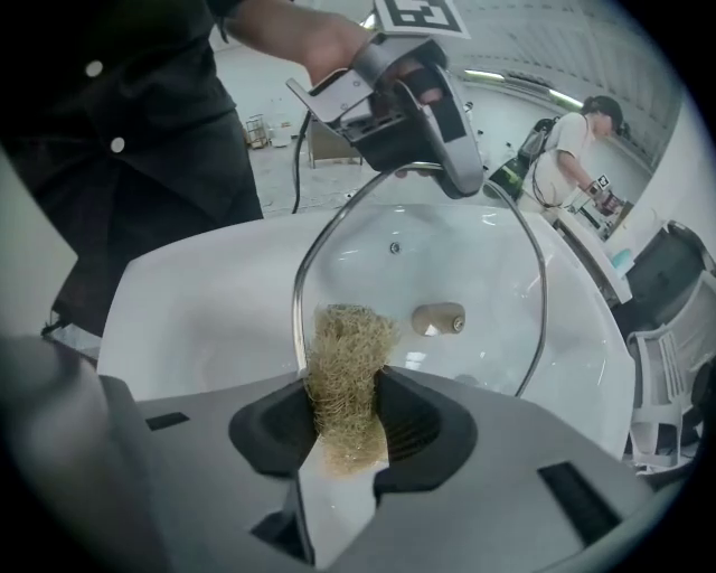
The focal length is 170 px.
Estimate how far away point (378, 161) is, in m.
0.151
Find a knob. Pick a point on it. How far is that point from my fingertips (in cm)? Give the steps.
Where the fingertips would meet: at (343, 361), depth ≈ 10.7 cm
Knob: at (439, 319), depth ≈ 16.6 cm
Forward = object depth - fingertip depth = 16.6 - 10.7 = 5.9 cm
Right of the fingertips ≈ 9.7 cm
Down from the fingertips ≈ -1.3 cm
Total distance = √(forward² + right² + down²) = √(5.9² + 9.7² + (-1.3)²) = 11.4 cm
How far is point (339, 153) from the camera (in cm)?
223.9
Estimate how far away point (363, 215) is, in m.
0.148
